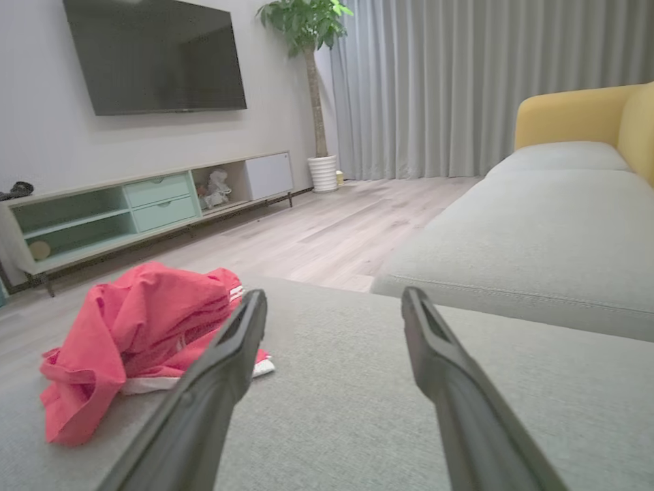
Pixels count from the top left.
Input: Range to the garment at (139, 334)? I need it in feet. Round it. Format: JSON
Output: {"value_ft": 1}
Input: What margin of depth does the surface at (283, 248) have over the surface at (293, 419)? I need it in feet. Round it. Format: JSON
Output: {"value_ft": 6}
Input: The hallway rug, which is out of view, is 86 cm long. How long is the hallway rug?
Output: The hallway rug is 86 cm long.
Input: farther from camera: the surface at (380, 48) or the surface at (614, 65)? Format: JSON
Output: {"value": "surface at (380, 48)"}
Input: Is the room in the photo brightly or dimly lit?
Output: Brightly lit
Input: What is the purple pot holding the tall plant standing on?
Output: The pot is white, not purple, and it stands on the floor.
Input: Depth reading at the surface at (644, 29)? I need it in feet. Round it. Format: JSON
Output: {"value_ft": 8}
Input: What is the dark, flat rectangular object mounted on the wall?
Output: A television
